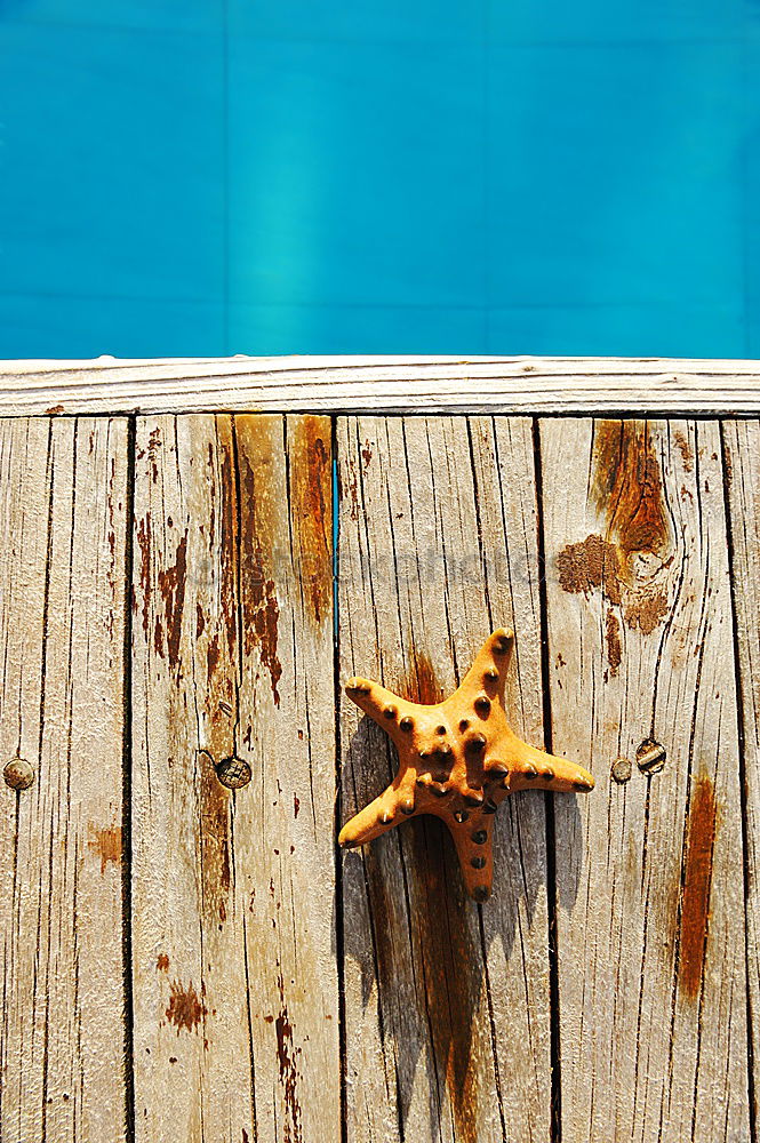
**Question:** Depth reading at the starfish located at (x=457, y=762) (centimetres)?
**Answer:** 41.1

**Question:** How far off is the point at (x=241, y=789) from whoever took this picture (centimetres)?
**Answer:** 43.9

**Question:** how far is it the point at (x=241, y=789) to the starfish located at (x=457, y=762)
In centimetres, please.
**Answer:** 10.8

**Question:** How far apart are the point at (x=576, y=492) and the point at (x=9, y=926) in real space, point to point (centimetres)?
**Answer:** 34.9

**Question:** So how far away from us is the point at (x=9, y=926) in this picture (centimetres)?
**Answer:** 43.5

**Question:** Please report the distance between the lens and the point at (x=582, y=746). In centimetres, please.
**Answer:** 45.1

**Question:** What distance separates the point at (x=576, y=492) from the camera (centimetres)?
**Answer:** 46.0

